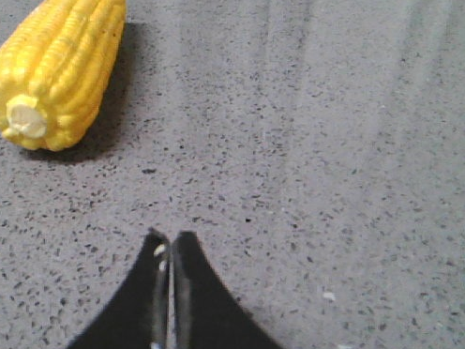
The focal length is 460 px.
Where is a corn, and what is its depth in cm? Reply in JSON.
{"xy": [45, 83], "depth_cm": 18.7}
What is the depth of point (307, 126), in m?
0.233
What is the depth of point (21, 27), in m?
0.220
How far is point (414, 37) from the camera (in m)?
0.311
